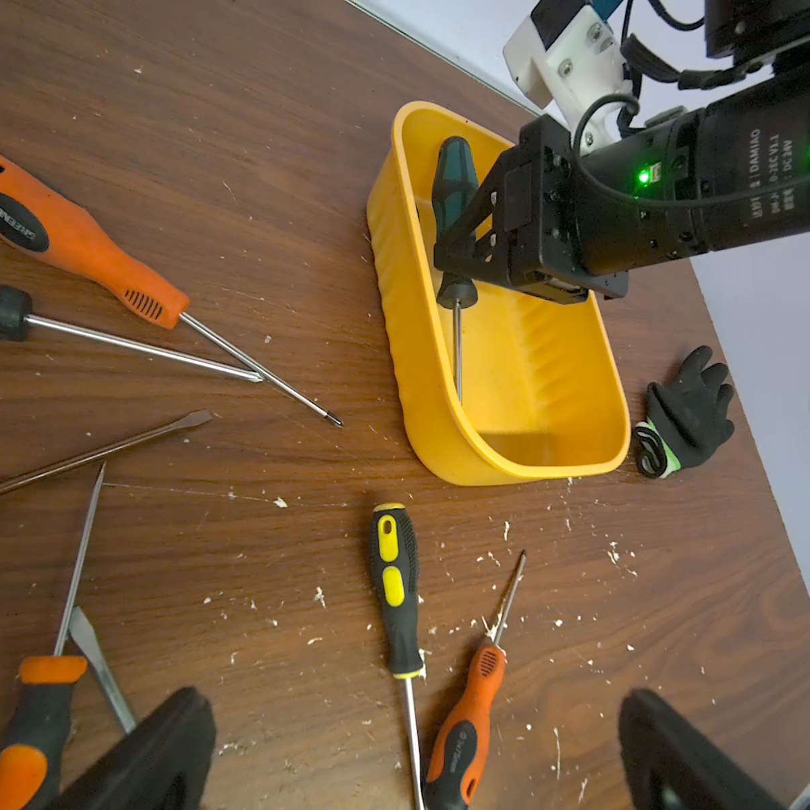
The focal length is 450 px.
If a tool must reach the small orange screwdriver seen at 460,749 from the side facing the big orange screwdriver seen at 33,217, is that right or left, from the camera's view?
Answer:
left
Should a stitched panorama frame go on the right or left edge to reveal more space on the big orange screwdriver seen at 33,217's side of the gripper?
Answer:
left
